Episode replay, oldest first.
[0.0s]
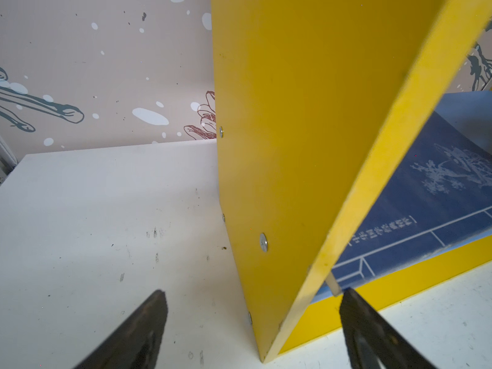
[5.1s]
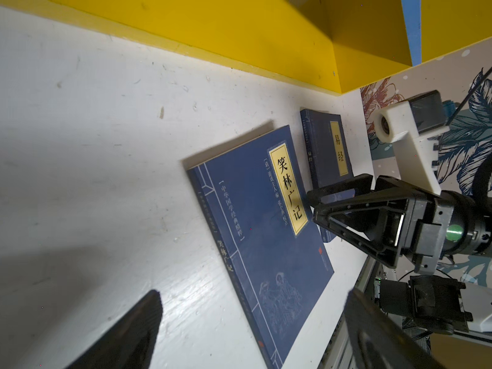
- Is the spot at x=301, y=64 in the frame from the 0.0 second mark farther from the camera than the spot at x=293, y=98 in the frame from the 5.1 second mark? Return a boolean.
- False
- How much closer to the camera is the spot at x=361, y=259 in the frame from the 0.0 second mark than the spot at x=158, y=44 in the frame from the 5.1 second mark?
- 21mm.
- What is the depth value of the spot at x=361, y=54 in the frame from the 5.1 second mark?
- About 388mm.
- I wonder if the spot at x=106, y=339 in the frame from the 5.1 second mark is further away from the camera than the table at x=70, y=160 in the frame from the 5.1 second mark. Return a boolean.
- False
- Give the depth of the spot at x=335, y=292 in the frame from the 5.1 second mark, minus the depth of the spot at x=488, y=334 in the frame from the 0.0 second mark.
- 101mm.
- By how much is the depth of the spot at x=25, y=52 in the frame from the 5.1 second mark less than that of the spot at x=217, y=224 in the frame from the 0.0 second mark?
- 212mm.
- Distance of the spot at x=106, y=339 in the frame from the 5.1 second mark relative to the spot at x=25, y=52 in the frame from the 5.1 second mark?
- About 118mm.
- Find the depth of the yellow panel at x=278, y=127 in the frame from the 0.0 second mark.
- About 86mm.
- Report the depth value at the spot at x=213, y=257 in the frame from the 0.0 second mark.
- About 271mm.
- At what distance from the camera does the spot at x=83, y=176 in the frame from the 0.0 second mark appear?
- About 362mm.
